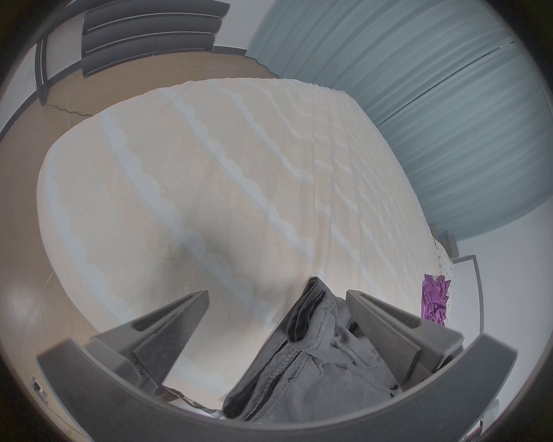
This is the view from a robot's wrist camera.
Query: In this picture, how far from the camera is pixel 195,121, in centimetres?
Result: 13.2 cm
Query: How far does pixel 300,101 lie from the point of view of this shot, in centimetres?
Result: 28.2 cm
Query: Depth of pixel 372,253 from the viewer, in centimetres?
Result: 24.4 cm
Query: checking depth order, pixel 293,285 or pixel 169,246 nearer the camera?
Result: pixel 169,246
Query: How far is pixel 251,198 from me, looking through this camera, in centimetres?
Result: 14.8 cm
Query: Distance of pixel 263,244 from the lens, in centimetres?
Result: 14.0 cm
